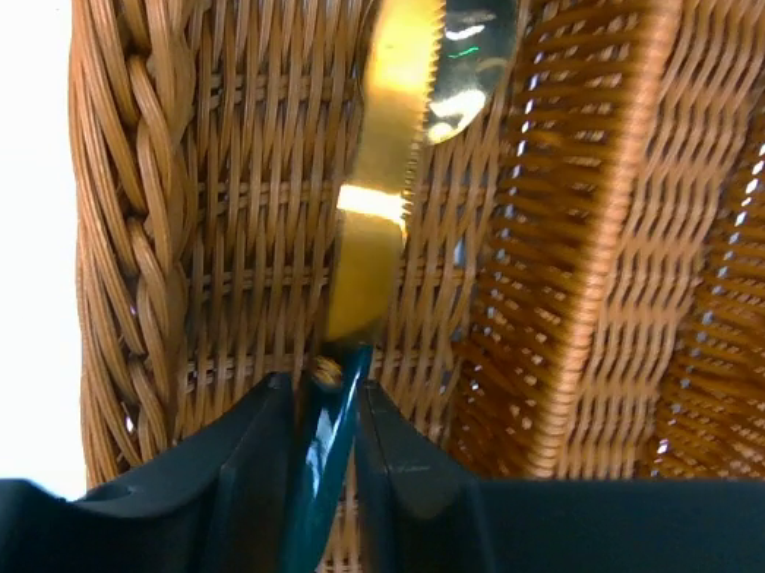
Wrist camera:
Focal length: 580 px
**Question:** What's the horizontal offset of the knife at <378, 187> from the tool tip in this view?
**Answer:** right by 1.4 centimeters

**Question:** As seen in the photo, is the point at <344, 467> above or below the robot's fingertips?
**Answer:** below

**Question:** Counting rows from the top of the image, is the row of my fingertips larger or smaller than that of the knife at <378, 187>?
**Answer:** larger

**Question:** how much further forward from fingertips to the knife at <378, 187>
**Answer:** 2.2 centimeters

